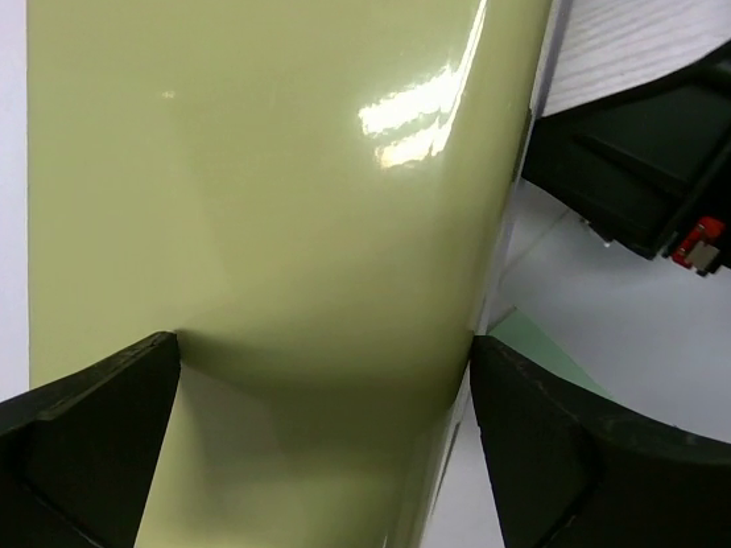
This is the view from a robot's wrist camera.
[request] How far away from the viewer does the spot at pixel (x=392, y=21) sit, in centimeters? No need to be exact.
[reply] 11 centimeters.
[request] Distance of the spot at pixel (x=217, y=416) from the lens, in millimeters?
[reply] 142 millimeters.
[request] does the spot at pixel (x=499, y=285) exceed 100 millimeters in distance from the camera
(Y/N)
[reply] Y.
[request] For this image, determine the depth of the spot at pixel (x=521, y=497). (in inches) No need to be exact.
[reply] 4 inches.
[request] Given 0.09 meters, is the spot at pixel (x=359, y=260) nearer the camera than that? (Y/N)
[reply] N.
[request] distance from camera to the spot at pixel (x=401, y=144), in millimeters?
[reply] 115 millimeters.
